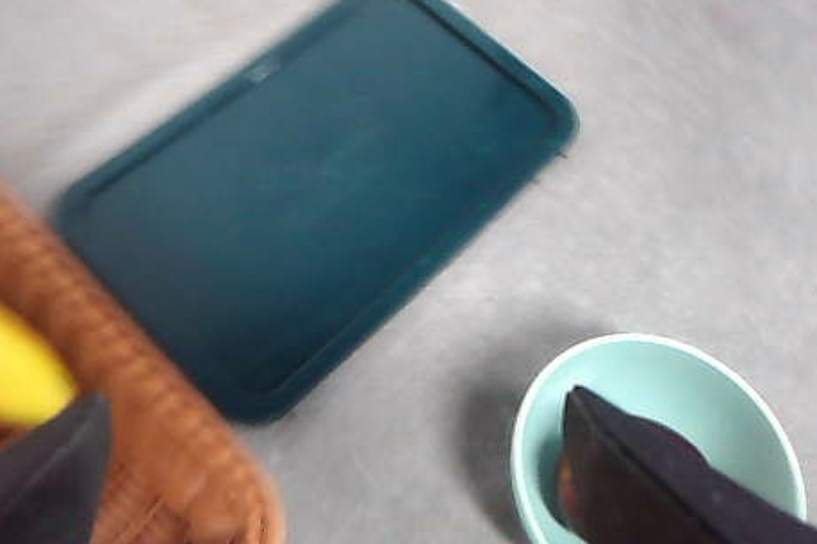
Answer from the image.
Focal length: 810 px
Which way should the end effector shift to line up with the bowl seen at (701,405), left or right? right
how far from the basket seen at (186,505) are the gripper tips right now approx. 242 mm
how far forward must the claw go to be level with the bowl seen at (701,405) approx. 211 mm
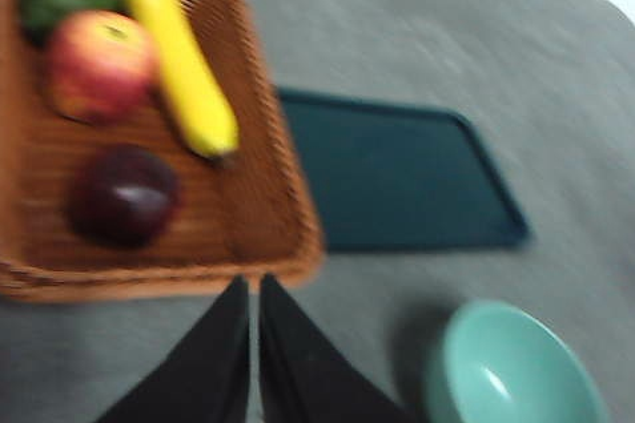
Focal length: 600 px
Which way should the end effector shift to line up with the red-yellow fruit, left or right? left
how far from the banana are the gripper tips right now approx. 326 mm
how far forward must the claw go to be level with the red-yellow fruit approx. 255 mm
